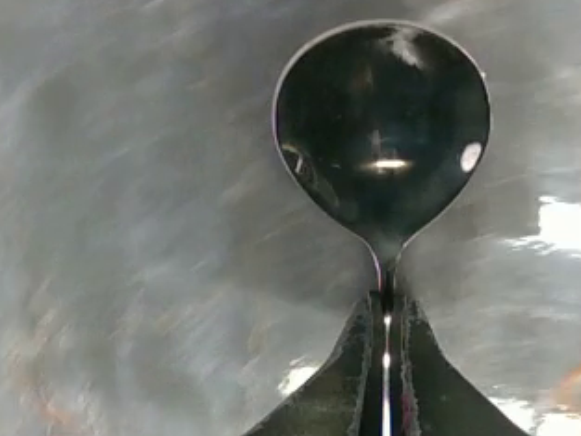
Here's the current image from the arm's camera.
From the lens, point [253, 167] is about 136 millimetres away.
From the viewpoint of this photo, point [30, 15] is 128 millimetres away.
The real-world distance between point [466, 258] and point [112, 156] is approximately 69 millimetres.
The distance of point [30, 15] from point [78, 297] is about 58 millimetres.
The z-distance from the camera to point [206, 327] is 157 millimetres.
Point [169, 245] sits 147 millimetres from the camera.
